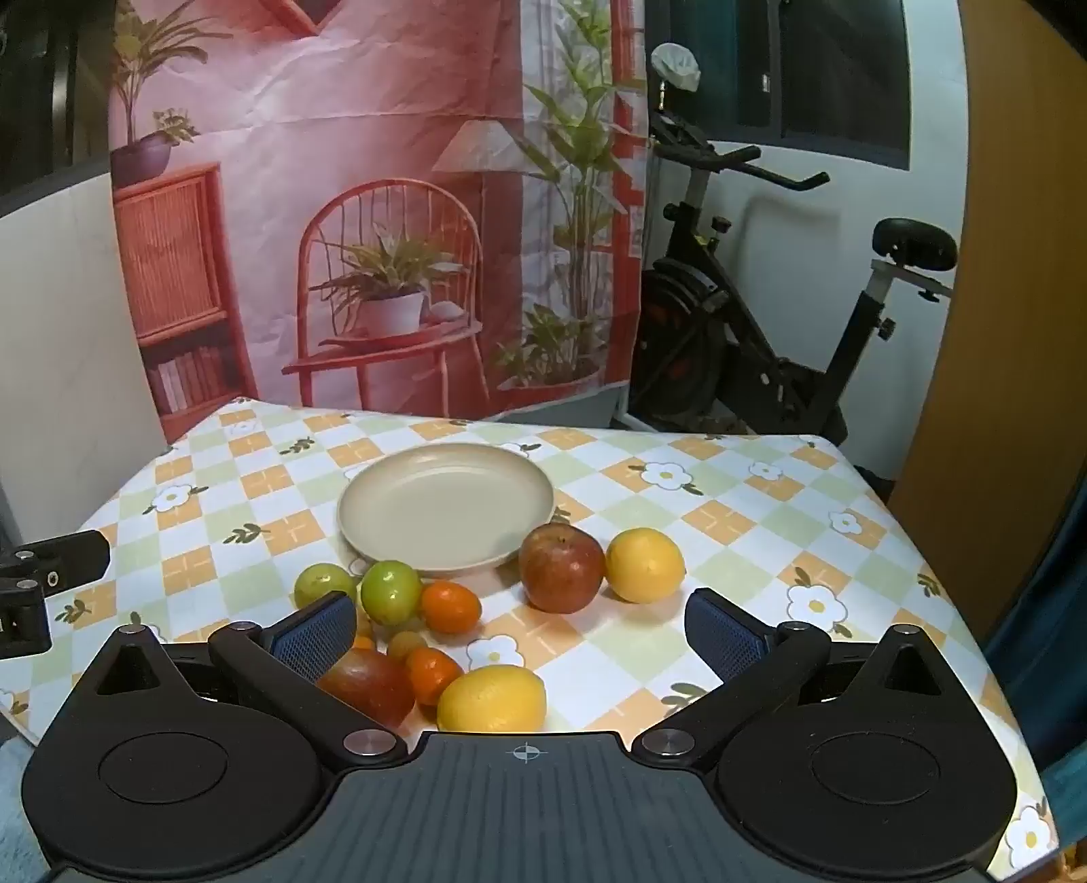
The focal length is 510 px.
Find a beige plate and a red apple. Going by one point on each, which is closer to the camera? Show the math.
Beige plate: pixel (447, 510), depth ≈ 47.9 cm
Red apple: pixel (560, 559), depth ≈ 34.8 cm
Depths: 34.8 < 47.9
Closer: red apple
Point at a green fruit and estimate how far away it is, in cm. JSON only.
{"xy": [390, 589], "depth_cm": 34.6}
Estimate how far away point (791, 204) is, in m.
1.201
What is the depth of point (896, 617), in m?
0.337
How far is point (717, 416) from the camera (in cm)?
153.7
